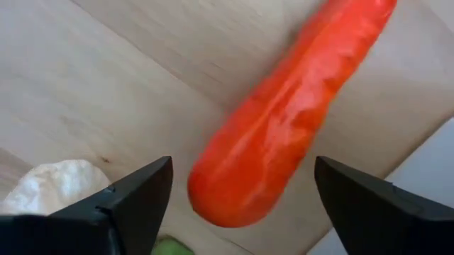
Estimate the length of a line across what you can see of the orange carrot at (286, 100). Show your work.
True size ≈ 2.9 cm
Endpoints: (261, 83), (321, 123)
Size in the image = sqrt((321 - 261)^2 + (123 - 83)^2) = 72 px
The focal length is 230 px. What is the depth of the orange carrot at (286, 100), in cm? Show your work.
Depth = focal length * true size / size in the image = 230 * 2.9 / 72 = 9.3 cm
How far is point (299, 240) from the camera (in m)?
0.146
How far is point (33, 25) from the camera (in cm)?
10.9
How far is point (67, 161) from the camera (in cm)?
11.6
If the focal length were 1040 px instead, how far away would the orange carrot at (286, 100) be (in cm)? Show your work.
Depth = focal length * true size / size in the image = 1040 * 2.9 / 72 = 41.9 cm
